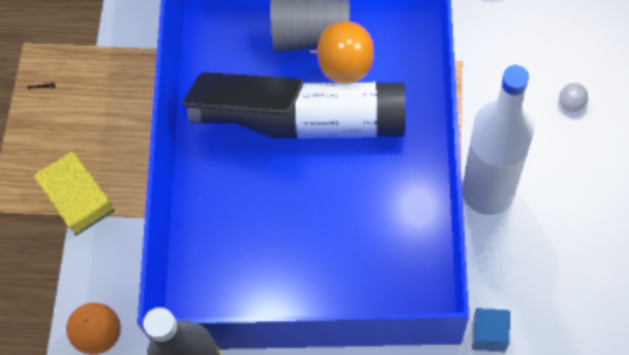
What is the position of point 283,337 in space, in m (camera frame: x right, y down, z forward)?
(-0.039, 0.203, 1.221)

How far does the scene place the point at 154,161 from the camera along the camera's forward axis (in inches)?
50.10

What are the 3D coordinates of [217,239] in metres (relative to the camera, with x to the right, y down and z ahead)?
(-0.132, 0.085, 1.338)

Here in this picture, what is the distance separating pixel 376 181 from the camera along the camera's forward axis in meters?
1.36

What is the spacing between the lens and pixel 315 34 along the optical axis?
1402 millimetres

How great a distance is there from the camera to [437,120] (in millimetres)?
1397

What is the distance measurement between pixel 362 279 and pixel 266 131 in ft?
0.81

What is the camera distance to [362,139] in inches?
54.78

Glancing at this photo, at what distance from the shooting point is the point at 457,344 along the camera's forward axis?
1251 mm

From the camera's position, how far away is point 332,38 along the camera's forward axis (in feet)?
4.32

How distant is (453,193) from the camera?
1.28m
